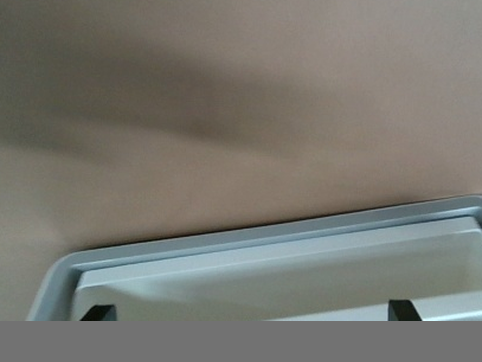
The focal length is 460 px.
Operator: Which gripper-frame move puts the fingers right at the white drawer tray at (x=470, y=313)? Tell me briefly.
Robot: Should be 9.6 cm right, 2.2 cm down and 4.4 cm forward.
